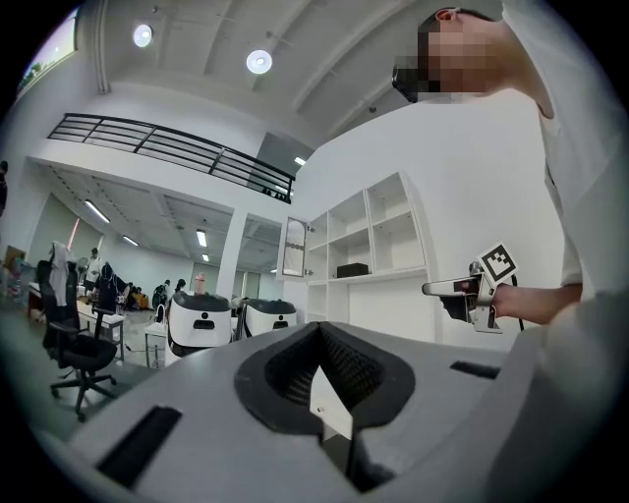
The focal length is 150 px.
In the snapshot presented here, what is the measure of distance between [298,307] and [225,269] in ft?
3.660

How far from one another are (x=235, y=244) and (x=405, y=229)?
2087mm

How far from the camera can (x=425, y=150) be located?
0.918 metres

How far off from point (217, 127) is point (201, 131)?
0.406 metres

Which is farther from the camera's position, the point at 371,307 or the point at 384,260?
the point at 371,307

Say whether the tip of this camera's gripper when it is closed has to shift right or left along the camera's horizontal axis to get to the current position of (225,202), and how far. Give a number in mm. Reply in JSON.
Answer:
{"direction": "left", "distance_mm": 1390}

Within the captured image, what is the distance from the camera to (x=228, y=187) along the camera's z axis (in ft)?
6.863

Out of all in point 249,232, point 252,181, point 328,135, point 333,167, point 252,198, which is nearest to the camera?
point 333,167

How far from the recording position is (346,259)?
1332 millimetres

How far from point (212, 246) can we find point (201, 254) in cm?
139.8

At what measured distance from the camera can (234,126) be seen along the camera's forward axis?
2.697 metres

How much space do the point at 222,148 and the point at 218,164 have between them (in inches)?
14.80

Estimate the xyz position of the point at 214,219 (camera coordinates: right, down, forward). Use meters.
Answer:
(-2.208, -0.667, 2.863)

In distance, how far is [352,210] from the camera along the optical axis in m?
1.301

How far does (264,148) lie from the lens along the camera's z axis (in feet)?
13.012

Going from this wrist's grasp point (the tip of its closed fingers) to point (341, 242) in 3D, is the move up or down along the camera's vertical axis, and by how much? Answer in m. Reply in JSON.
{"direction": "up", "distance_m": 0.118}

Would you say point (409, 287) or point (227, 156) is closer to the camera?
point (409, 287)

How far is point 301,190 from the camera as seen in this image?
8.631 feet

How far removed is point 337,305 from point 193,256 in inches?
258.94

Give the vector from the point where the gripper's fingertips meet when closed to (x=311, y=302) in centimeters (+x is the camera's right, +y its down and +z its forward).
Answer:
(-4.9, 42.2, 119.5)

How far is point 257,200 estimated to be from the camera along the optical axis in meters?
2.365

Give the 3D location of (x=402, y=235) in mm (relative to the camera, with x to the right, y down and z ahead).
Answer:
(624, -105, 977)

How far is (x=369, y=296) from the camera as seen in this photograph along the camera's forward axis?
3.675 feet

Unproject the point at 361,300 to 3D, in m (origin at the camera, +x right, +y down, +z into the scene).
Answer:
(0.377, 0.417, 1.166)

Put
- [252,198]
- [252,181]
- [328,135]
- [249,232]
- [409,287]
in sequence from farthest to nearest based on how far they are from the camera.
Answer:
1. [328,135]
2. [249,232]
3. [252,181]
4. [252,198]
5. [409,287]

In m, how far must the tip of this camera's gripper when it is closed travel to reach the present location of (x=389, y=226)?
0.967
